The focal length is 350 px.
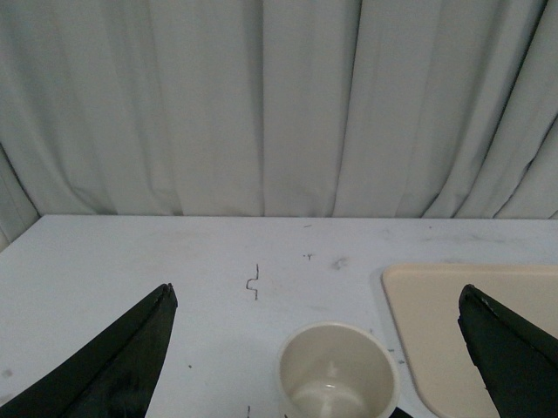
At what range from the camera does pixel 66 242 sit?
21.99 inches

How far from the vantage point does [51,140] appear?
0.526m

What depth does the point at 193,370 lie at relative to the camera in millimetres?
358

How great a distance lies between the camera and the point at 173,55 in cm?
44.1

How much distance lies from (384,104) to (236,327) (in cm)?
34.9

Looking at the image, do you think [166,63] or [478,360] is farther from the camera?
[166,63]

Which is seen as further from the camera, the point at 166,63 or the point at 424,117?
the point at 424,117

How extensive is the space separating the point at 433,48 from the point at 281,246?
1.125 ft

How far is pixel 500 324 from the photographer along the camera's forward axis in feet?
0.270

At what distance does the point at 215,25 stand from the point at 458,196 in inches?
18.02

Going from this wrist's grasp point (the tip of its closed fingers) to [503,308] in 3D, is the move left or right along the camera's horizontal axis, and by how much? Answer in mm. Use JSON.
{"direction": "right", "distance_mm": 48}

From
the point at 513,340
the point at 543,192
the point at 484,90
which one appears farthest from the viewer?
the point at 543,192

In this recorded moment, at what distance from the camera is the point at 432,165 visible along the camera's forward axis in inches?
21.54

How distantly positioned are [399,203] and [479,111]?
0.600ft

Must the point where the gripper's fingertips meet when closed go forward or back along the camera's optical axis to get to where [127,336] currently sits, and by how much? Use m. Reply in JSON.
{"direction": "back", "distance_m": 0.026}

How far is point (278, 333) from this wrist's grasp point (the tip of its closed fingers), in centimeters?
32.0

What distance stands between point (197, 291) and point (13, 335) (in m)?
0.213

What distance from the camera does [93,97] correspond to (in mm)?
472

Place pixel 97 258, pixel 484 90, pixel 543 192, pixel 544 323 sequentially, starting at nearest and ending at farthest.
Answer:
pixel 544 323 < pixel 484 90 < pixel 97 258 < pixel 543 192

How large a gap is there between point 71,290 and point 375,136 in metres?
0.473

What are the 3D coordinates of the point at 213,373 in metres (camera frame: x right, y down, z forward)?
(-0.067, 0.163, 0.355)

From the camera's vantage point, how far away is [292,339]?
289mm

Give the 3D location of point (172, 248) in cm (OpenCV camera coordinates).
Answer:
(-16.6, 5.4, 54.1)

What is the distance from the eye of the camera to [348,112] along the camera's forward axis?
0.485 m

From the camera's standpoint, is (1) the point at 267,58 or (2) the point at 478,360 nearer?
(2) the point at 478,360

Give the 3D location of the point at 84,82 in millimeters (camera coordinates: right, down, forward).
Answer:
(-260, -176, 461)

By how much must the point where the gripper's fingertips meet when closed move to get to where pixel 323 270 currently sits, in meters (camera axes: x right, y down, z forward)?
(0.054, 0.059, 0.395)
